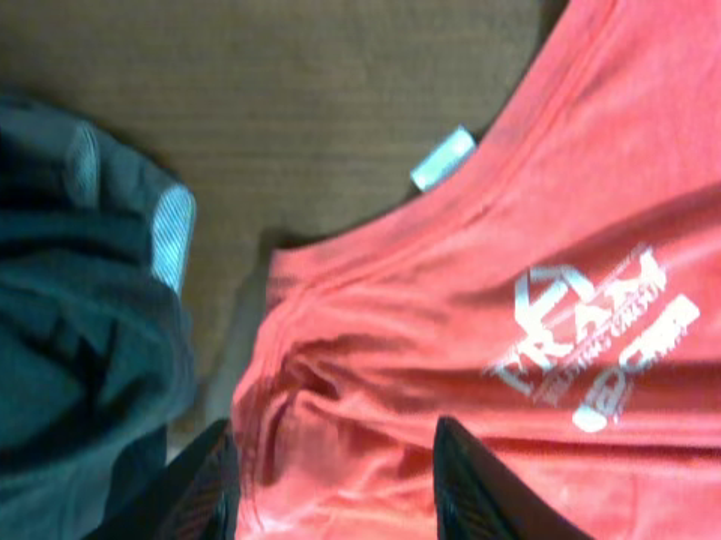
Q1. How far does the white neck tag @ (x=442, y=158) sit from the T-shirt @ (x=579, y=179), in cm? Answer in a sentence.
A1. It comes to 6.7 cm.

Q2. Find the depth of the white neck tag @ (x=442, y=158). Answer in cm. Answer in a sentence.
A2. I'd say 23.9 cm.

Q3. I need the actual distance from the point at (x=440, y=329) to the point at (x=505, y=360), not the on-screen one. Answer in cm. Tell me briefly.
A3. Looks like 3.7 cm.

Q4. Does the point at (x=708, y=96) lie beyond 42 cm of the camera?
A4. no

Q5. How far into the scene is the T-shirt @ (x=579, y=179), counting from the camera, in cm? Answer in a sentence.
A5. It's about 24.1 cm away.

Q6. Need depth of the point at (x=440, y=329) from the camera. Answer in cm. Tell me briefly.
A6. 24.9 cm, roughly.

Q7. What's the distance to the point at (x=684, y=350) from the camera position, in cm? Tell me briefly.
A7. 25.5 cm from the camera.

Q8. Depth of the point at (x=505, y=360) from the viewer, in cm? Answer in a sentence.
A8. I'd estimate 25.2 cm.

